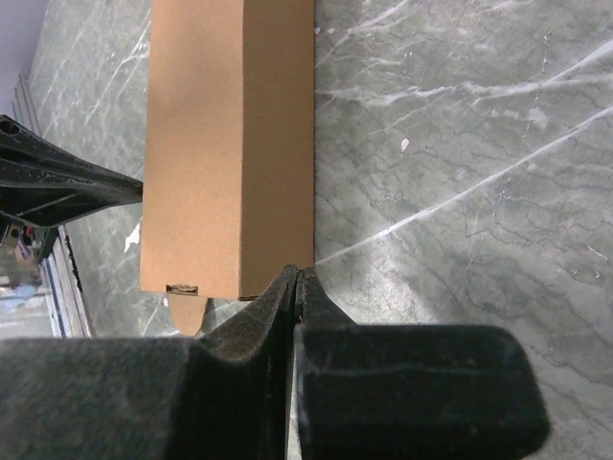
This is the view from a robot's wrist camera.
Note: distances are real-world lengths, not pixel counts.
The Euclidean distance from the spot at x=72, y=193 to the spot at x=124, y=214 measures 11.7 centimetres.
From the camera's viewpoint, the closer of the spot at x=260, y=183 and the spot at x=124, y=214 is the spot at x=260, y=183.
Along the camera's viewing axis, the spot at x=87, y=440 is 3.3 centimetres out.
